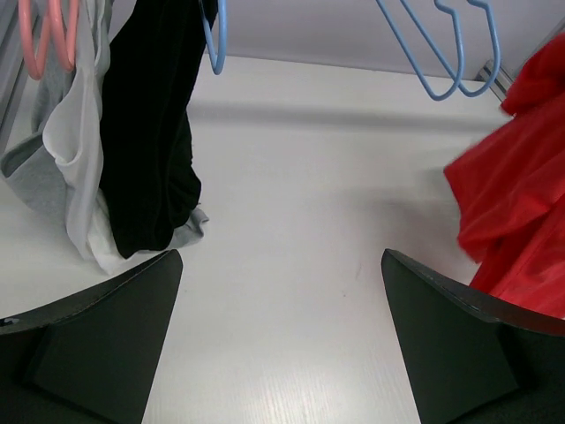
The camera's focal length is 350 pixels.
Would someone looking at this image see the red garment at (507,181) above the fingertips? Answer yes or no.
Yes

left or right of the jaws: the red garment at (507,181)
Right

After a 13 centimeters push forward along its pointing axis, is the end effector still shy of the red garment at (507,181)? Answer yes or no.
Yes

